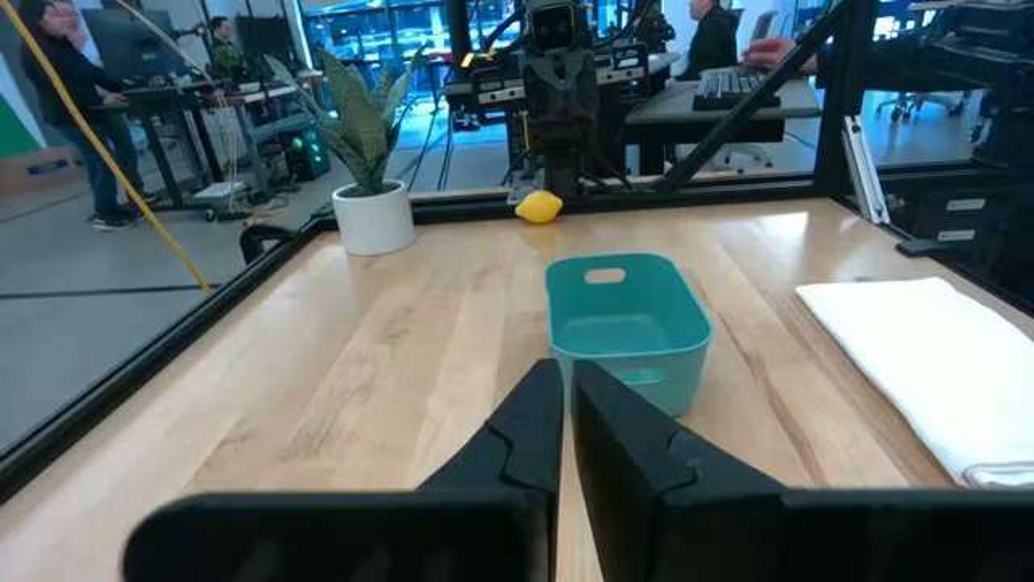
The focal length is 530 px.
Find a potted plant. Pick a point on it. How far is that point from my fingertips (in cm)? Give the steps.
Where the fingertips would meet: pixel (569, 387), depth ≈ 11.0 cm
Potted plant: pixel (361, 134), depth ≈ 60.9 cm
Ahead = object depth − fingertip depth = 60.9 − 11.0 = 49.9 cm
Right of the fingertips ≈ -19.7 cm
Down from the fingertips ≈ -20.7 cm
Total distance = √(ahead² + right² + down²) = √(49.9² + (-19.7)² + (-20.7)²) = 57.5 cm
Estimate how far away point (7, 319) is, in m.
2.611
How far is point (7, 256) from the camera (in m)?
3.527
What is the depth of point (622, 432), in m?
0.074
